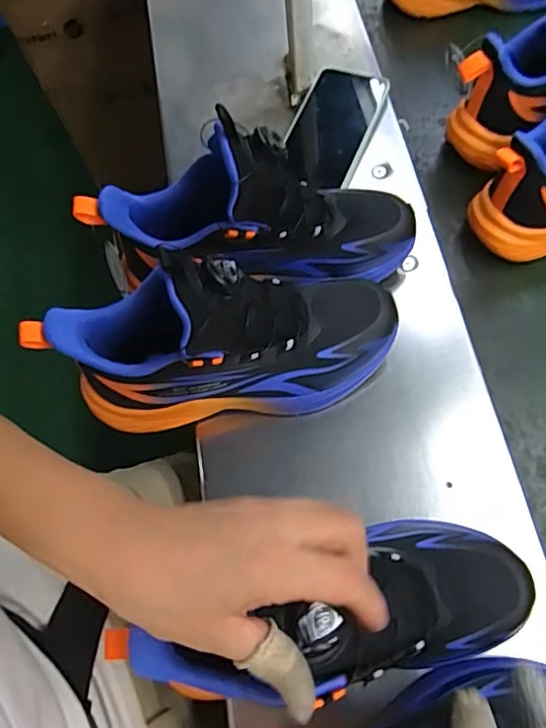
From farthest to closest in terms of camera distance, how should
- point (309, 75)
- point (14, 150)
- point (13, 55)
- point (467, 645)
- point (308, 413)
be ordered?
point (14, 150), point (13, 55), point (309, 75), point (308, 413), point (467, 645)

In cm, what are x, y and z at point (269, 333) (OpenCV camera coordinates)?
(-0.2, -2.1, 38.4)

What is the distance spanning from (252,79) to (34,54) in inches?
30.00

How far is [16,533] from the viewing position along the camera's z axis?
0.247 metres

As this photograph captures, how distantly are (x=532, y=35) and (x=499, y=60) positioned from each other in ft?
0.217

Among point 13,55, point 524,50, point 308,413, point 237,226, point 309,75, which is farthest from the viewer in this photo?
point 13,55

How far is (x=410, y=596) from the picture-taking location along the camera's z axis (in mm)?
319

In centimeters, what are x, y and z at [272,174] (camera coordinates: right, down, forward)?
(0.0, -13.2, 39.6)

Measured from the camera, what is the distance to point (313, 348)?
410mm

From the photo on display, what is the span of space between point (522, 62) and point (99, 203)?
38.5 cm

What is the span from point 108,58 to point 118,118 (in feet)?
0.474

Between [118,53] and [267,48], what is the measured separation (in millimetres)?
687

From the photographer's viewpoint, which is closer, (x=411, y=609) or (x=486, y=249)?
(x=411, y=609)

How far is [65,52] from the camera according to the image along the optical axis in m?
1.153

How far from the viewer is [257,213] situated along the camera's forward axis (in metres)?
0.395

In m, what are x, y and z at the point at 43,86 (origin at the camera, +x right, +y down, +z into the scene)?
(-0.482, -0.585, 1.221)

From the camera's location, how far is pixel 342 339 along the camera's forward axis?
0.415 m

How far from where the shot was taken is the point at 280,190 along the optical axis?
0.408m

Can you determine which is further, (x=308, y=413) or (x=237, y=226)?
(x=308, y=413)

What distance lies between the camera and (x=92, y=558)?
0.770 feet

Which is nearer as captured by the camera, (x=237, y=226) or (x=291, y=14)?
(x=237, y=226)

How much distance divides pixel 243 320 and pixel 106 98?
110.8 cm

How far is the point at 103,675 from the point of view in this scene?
32.5 cm
